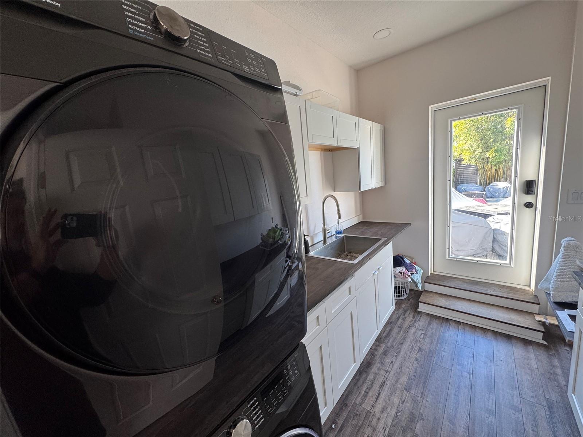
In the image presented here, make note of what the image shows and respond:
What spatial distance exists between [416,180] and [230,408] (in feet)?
9.26

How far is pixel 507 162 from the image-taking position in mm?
2281

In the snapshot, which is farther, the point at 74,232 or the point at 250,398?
the point at 250,398

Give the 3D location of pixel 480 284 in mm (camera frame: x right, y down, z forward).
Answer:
(2009, 707, 2520)

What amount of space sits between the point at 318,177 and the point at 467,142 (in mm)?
1619

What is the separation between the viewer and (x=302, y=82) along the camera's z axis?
2078mm

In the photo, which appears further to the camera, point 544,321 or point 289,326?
point 544,321

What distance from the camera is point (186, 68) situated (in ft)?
1.48

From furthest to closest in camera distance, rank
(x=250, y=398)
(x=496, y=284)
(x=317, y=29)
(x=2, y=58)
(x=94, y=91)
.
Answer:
(x=496, y=284)
(x=317, y=29)
(x=250, y=398)
(x=94, y=91)
(x=2, y=58)

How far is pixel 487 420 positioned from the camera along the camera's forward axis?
4.55ft

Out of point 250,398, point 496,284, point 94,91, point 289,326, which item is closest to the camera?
point 94,91

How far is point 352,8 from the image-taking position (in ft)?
6.00

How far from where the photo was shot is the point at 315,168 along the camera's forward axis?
7.40 feet

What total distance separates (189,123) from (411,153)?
9.20 ft

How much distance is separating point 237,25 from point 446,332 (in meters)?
2.97

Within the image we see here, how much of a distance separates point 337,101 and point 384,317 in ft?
6.75

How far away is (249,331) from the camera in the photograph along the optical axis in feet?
1.73

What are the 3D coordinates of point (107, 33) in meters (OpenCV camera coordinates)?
(-0.28, -0.28, 0.36)

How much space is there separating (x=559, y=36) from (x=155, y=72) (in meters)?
3.05

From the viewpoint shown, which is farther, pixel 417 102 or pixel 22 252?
pixel 417 102

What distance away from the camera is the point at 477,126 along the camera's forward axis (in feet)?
7.84

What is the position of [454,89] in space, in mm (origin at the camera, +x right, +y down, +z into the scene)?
(1633, -1294, 2373)

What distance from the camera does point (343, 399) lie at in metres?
1.58
